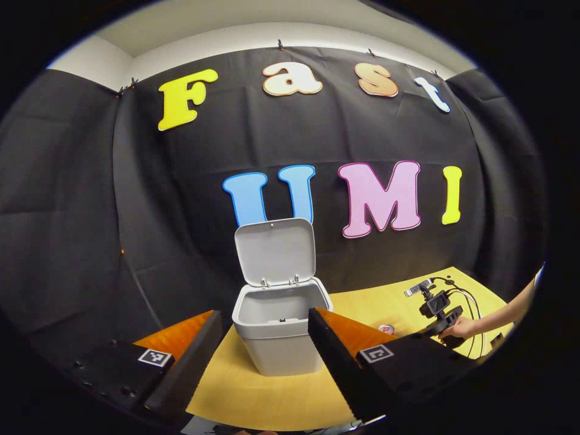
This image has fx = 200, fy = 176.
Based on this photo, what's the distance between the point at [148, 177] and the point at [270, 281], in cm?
Approximately 66.1 cm
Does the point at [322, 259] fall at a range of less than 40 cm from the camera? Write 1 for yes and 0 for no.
0
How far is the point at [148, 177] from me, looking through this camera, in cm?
Approximately 61.8 cm
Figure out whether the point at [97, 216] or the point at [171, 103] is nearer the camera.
The point at [97, 216]
